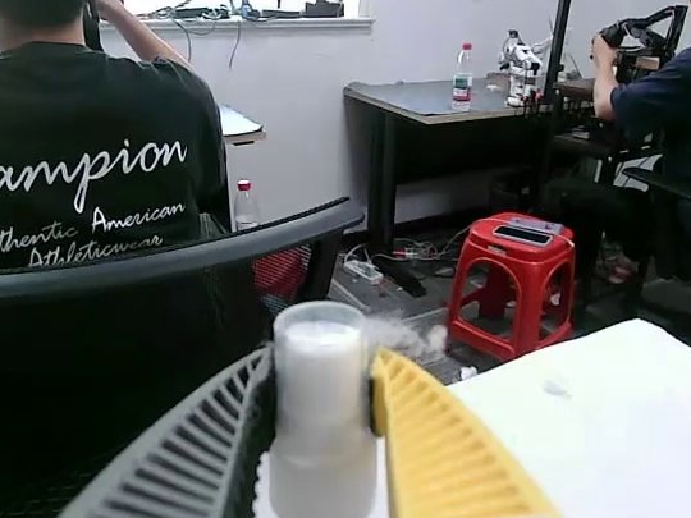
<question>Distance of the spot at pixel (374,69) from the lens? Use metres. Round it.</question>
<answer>The camera is 2.00 m from the spot at pixel (374,69).</answer>
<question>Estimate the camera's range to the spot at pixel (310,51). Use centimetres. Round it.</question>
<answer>Its depth is about 188 cm.</answer>
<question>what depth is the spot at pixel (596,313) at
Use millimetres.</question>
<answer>It's about 1857 mm away.</answer>
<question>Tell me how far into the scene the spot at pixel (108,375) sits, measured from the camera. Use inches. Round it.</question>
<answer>Looks like 20 in.</answer>
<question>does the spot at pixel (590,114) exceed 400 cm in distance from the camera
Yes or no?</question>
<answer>No.</answer>
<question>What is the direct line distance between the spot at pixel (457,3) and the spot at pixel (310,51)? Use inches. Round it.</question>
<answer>~23 in</answer>
